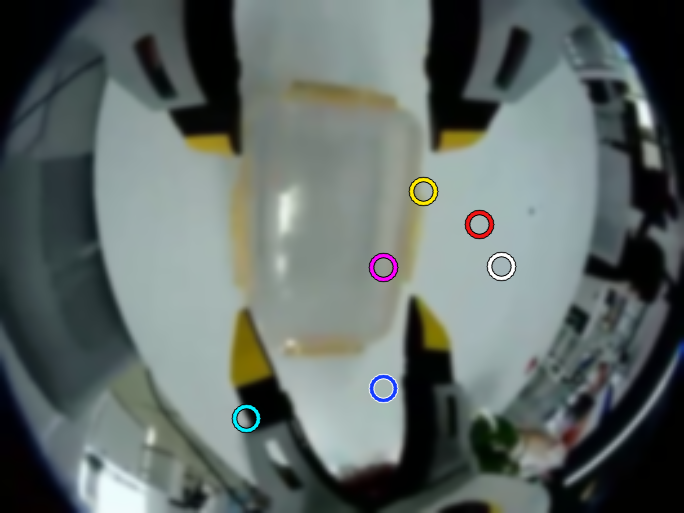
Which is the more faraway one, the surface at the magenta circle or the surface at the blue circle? The surface at the blue circle
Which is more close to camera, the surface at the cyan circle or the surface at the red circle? The surface at the red circle
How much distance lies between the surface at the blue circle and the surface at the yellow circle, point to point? Approx. 291 millimetres
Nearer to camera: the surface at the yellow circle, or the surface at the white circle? The surface at the yellow circle
